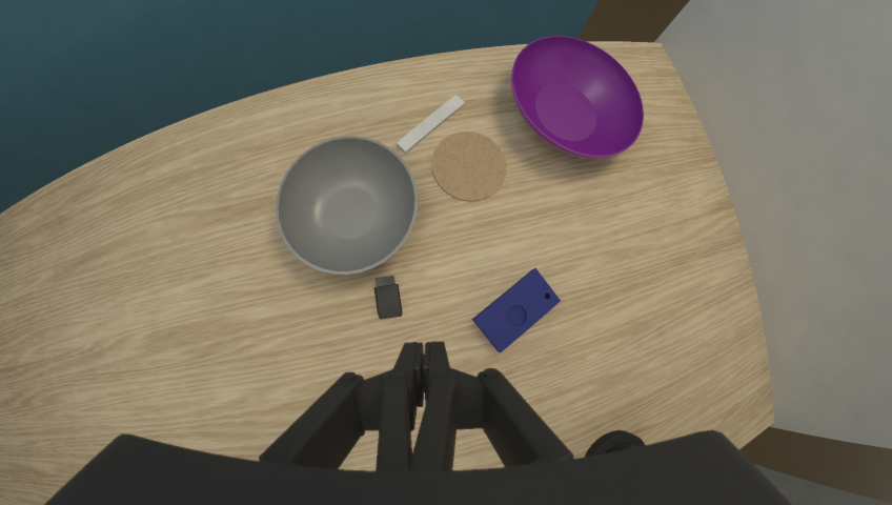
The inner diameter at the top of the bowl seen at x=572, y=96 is 18 cm.
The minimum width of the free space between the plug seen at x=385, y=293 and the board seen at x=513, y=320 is 8 cm.
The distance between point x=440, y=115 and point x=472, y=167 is 8 cm.
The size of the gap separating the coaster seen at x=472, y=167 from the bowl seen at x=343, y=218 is 4 cm.
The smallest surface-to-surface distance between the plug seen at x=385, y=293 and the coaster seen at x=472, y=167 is 11 cm.
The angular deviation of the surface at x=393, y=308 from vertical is 89°.
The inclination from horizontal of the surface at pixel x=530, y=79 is 39°.
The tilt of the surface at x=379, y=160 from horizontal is 57°.
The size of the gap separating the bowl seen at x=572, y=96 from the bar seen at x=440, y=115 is 6 cm.
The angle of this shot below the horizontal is 79°.
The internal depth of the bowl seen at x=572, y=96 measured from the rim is 5 cm.
